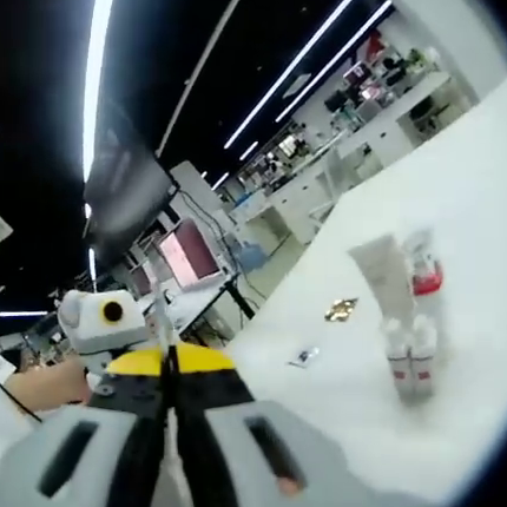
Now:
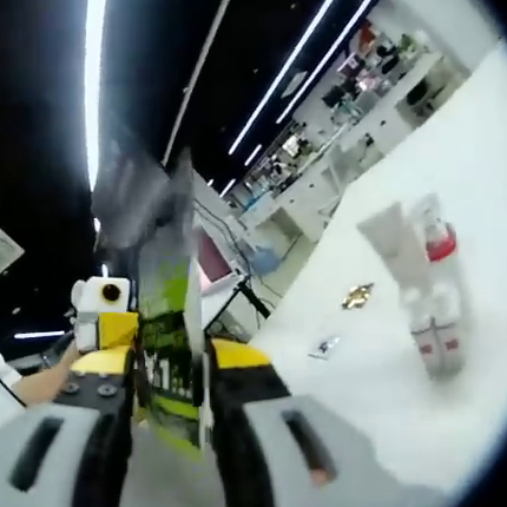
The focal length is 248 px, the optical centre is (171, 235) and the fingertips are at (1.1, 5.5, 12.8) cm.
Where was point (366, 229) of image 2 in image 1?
[354, 255]
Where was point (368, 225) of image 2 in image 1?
[357, 252]
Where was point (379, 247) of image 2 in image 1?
[366, 272]
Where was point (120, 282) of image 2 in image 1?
[123, 298]
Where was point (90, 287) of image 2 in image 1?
[89, 304]
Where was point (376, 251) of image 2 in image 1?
[363, 274]
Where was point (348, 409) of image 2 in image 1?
[321, 420]
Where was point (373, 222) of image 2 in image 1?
[362, 249]
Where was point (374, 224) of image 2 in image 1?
[363, 251]
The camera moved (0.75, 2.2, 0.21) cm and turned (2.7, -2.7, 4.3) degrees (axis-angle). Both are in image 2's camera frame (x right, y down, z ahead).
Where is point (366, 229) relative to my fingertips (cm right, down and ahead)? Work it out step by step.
Same point in image 1: (354, 255)
Lens distortion: too large to triangulate
Depth by eye: about 19.0 cm
Right of the camera: about 19.4 cm
Down from the camera: about -0.6 cm
Offset = (right, down, depth) - fingertips = (19.4, -0.6, 19.0) - (1.1, 5.5, 12.8) = (18.3, -6.1, 6.2) cm
Is that point where the fingertips would close? no
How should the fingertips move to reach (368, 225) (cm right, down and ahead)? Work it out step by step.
Same point in image 1: (357, 252)
Lens distortion: too large to triangulate
Depth by eye: about 18.6 cm
Right of the camera: about 19.4 cm
Down from the camera: about -1.0 cm
Offset = (right, down, depth) - fingertips = (19.4, -1.0, 18.6) - (1.1, 5.5, 12.8) = (18.3, -6.5, 5.8) cm
Is that point where the fingertips would close? no
